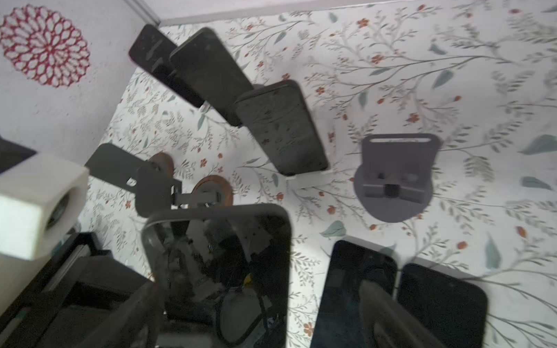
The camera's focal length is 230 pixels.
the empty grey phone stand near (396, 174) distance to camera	24 cm.
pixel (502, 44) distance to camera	30 cm.
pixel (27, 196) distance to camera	8 cm.
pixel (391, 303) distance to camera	8 cm.
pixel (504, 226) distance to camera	25 cm.
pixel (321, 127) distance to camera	36 cm.
